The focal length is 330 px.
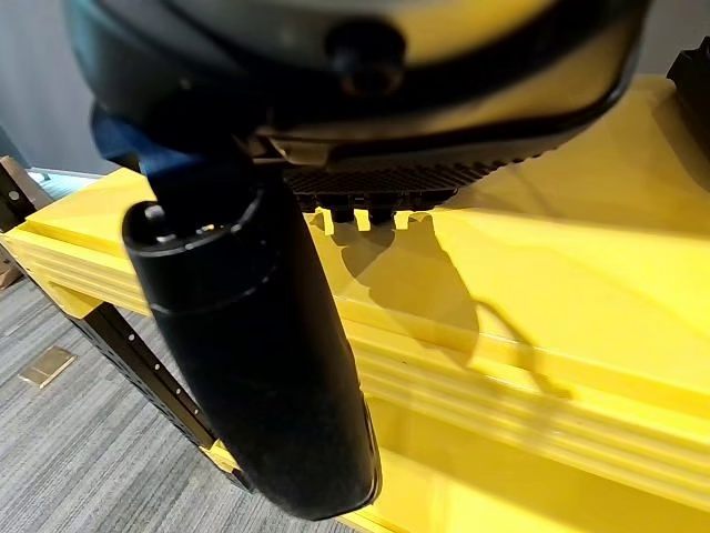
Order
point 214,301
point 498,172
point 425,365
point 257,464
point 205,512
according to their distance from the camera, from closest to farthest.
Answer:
point 214,301, point 257,464, point 425,365, point 498,172, point 205,512

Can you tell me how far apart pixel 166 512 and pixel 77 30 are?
824mm

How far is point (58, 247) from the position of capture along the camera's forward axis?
0.23 metres

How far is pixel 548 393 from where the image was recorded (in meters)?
0.12

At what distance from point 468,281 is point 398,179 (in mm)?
97

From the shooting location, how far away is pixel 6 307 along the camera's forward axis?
41.63 inches

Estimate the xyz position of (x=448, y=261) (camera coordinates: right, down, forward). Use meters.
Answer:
(0.046, -0.007, 0.168)

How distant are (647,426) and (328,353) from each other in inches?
4.22

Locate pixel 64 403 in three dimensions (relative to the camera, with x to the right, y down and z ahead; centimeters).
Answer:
(-71.5, 31.4, 80.6)

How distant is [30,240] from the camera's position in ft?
0.78

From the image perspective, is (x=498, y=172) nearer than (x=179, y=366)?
No

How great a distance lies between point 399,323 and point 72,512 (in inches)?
34.57

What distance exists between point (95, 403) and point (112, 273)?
0.82 m

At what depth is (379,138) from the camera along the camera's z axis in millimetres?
54

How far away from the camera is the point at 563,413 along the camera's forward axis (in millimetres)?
117

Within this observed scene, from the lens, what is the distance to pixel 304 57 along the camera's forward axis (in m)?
0.04

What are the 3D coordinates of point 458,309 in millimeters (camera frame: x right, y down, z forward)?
(44, 15, 146)

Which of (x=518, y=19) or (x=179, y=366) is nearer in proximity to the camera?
(x=518, y=19)

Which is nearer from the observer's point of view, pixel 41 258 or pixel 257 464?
pixel 257 464

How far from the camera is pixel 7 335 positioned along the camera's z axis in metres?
0.97

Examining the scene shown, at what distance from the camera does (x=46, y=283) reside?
0.28m

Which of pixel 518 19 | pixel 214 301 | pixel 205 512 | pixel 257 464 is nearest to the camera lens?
pixel 518 19

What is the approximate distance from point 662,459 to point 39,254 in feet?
1.22
